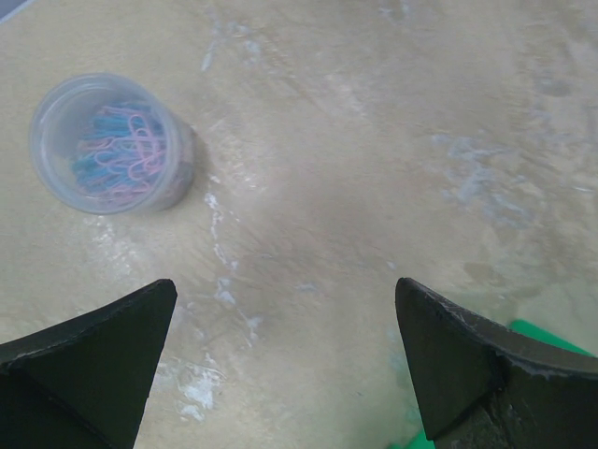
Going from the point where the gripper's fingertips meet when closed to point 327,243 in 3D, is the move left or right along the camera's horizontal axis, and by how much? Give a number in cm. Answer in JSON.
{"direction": "right", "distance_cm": 2.2}

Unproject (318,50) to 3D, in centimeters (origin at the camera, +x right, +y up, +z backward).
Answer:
(0.8, 10.1, -20.5)

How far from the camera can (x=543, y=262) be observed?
22.2 cm

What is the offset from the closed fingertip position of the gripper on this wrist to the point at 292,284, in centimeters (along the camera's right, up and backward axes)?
(0.2, -0.9, -6.6)

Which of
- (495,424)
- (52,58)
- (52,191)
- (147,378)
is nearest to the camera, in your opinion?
(495,424)

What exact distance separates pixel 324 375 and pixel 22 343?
170mm

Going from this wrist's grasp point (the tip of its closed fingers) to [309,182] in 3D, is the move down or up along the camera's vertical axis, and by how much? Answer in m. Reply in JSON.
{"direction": "up", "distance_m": 0.051}

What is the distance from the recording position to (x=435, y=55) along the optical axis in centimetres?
20.9

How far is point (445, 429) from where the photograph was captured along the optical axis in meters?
0.099

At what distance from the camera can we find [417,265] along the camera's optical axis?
0.218 meters

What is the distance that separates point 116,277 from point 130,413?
116 mm

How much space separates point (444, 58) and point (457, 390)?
7.41 inches

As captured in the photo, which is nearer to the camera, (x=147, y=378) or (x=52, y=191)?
(x=147, y=378)

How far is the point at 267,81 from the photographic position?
205 mm

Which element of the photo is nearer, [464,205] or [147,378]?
[147,378]

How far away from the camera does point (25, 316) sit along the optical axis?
8.12 inches

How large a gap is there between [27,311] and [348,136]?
210mm

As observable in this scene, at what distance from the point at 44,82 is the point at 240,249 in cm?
14.1

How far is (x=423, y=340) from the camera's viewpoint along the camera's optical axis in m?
0.115

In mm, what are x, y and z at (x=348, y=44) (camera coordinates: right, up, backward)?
(26, 104, -206)

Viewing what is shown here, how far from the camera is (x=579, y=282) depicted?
0.738 ft

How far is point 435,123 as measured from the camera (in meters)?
0.212

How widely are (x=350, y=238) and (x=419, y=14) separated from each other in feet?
0.443

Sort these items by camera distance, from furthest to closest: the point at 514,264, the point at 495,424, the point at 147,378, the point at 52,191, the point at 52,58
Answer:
the point at 514,264 → the point at 52,58 → the point at 52,191 → the point at 147,378 → the point at 495,424

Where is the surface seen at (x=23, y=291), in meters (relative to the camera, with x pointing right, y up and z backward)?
(-0.160, -0.036, -0.205)

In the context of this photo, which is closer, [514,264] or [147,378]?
[147,378]

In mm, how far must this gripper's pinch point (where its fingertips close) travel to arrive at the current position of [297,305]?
70
